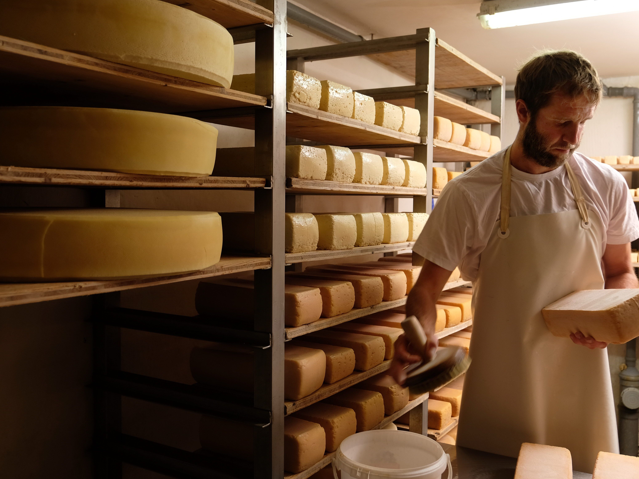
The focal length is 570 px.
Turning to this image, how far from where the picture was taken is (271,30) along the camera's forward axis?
171 cm

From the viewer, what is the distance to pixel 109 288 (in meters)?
1.24

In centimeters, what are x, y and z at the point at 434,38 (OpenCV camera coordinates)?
(58, -101, 282)

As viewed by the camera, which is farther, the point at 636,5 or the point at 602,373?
the point at 636,5

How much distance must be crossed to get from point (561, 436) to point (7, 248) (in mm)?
1674

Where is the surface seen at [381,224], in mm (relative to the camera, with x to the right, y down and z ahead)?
(276, -67, 2487)

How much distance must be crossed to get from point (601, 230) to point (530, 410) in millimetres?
671

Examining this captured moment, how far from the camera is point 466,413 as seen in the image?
1.90 m

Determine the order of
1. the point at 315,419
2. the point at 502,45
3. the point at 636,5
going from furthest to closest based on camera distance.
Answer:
the point at 502,45
the point at 636,5
the point at 315,419

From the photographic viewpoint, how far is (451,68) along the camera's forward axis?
136 inches

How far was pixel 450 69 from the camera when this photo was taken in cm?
350

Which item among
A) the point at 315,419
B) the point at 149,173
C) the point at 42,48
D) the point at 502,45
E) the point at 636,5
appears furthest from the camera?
the point at 502,45

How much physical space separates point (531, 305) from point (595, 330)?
268 millimetres

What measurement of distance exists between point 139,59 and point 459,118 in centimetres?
296

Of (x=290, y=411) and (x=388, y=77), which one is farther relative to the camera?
(x=388, y=77)

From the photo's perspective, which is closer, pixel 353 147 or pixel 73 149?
pixel 73 149

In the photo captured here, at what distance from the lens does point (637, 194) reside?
14.8 feet

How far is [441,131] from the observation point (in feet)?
10.0

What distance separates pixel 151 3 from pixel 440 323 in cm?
223

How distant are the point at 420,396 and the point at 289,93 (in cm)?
167

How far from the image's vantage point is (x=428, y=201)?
115 inches

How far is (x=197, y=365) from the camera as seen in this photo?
7.08 ft

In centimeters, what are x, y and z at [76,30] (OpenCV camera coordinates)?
(-51, -44, 121)
